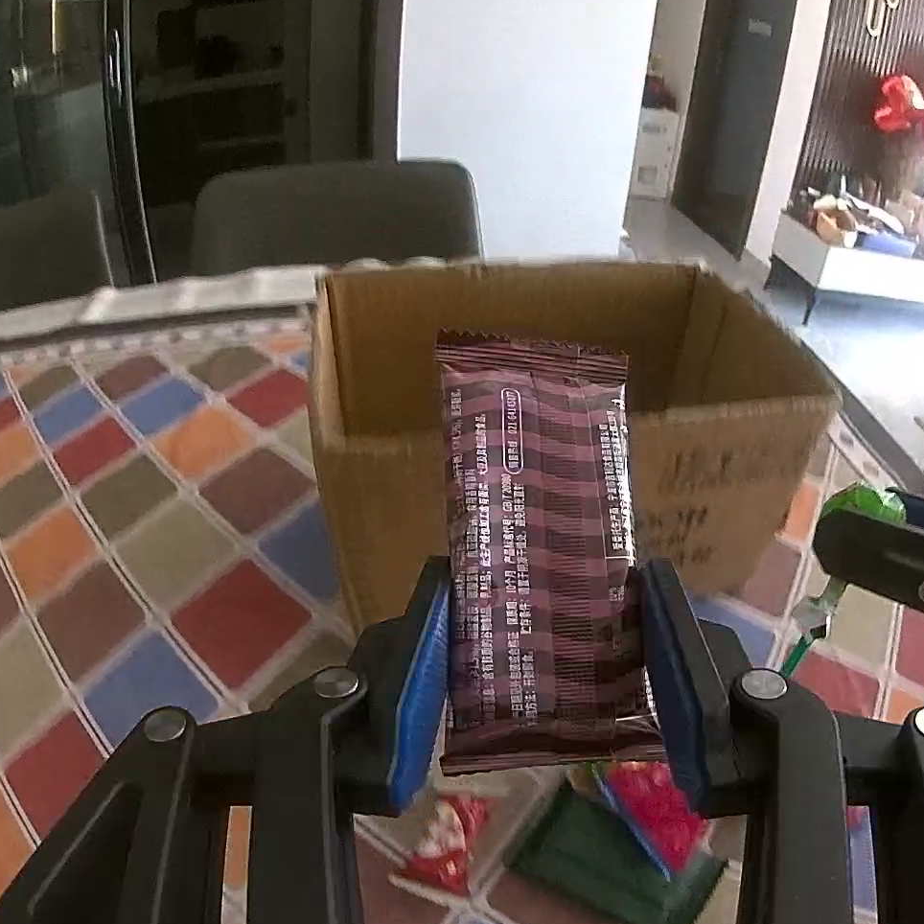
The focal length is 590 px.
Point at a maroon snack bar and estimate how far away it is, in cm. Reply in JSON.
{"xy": [546, 661], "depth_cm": 10.7}
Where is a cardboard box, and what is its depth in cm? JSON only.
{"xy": [717, 355], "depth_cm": 35.2}
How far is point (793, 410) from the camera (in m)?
0.241
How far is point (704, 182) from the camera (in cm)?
332.0
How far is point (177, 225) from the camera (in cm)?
248.7
